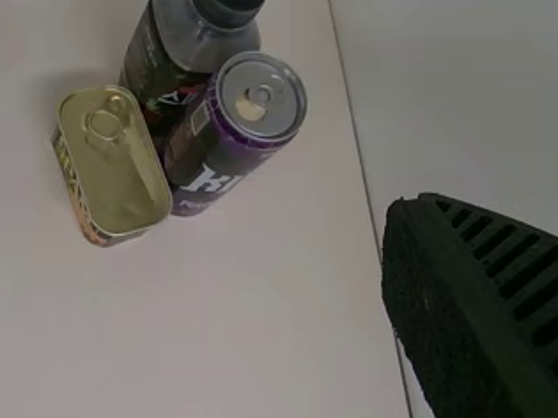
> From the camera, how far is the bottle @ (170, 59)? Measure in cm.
The depth is 40.5 centimetres.
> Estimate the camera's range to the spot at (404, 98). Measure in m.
0.542 metres, roughly.
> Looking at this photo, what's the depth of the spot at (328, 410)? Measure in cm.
I'd estimate 51.3 centimetres.
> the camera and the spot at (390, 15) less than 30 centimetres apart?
nope
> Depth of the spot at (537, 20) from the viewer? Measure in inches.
Approximately 16.8 inches.
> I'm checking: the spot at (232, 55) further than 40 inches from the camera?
nope
